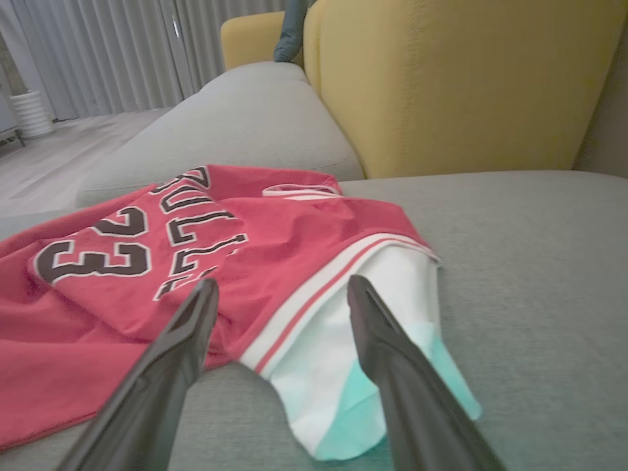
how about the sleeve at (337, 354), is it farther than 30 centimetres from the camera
nope

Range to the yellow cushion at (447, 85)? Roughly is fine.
47 centimetres

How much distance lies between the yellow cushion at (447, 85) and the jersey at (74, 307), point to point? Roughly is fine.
50 centimetres

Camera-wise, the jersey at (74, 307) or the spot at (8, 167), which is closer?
the jersey at (74, 307)

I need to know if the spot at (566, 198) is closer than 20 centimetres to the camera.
nope

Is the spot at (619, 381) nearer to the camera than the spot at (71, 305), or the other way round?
the spot at (619, 381)

